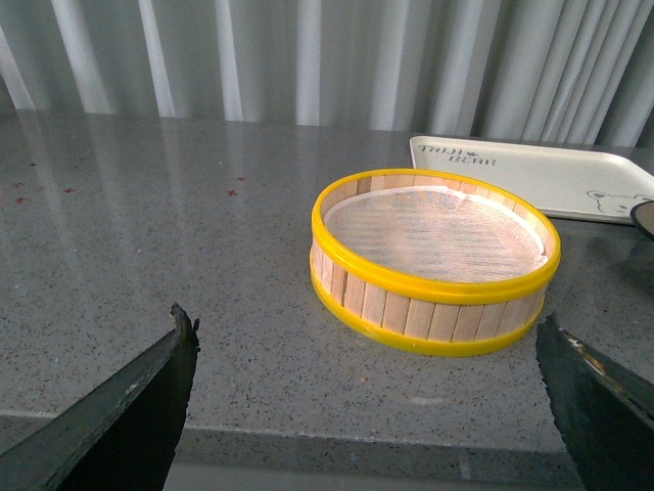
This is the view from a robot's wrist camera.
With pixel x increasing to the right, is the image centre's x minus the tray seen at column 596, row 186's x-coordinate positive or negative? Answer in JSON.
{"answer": "negative"}
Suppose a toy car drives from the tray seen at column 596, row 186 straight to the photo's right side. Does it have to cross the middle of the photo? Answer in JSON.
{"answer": "no"}
